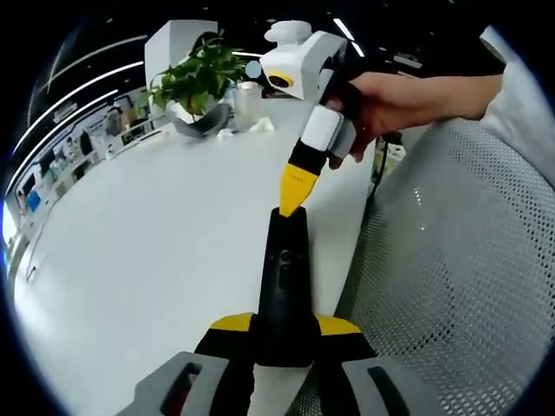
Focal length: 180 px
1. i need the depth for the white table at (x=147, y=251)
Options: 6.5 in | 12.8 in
6.5 in
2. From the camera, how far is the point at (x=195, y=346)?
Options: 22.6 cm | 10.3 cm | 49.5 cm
10.3 cm
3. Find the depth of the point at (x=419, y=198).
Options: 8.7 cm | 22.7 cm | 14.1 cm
14.1 cm
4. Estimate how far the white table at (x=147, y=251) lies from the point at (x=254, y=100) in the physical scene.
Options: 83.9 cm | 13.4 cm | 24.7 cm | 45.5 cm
45.5 cm
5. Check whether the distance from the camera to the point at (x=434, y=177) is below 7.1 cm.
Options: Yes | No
No
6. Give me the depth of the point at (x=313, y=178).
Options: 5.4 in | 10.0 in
5.4 in
